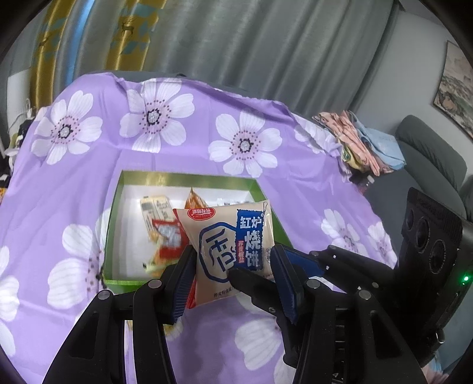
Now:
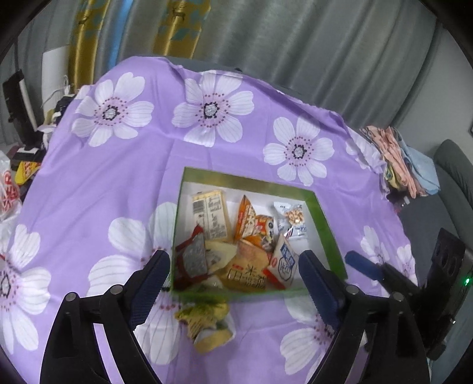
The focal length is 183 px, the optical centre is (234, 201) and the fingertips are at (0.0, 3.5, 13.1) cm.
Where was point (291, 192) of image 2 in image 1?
[233, 183]
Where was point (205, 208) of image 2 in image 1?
[154, 209]
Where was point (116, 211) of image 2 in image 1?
[69, 220]
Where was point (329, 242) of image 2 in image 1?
[275, 226]
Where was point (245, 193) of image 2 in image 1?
[188, 190]
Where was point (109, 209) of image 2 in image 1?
[63, 218]
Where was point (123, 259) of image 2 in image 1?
[74, 261]
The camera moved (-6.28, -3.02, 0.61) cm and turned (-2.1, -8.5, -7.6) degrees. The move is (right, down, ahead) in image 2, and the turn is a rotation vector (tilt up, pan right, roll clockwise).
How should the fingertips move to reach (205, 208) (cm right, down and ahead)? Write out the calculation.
Match in image 1: (154, 209)
Lens distortion: too large to triangulate
Depth by eye ≈ 30.8 cm
Right of the camera = (x - centre x) · depth / focal length = (205 - 234) · 30.8 / 183 = -4.9 cm
Down from the camera = (y - centre y) · depth / focal length = (208 - 201) · 30.8 / 183 = 1.2 cm
Offset = (right, down, depth) - fingertips = (-4.9, 1.2, 30.8) - (0.0, 3.5, 13.1) = (-4.9, -2.3, 17.7) cm
Would the fingertips close on that exact spot? no
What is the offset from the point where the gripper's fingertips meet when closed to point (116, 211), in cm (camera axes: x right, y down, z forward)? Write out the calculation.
Match in image 1: (69, 220)
Lens distortion: too large to triangulate
Depth by eye ≈ 25.7 cm
Right of the camera ≈ -19.6 cm
Down from the camera ≈ 1.7 cm
Offset = (right, down, depth) - fingertips = (-19.6, 1.7, 25.7) - (0.0, 3.5, 13.1) = (-19.6, -1.8, 12.6) cm
Would the fingertips close on that exact spot? no
